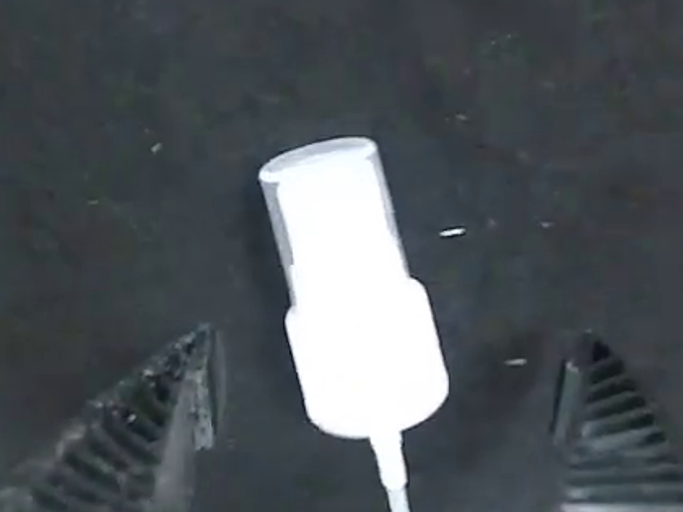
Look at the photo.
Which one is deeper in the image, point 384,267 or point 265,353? Point 265,353.
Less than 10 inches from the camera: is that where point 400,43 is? Yes.
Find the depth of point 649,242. Approx. 4.9 inches.
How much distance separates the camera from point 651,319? Approx. 5.2 inches.
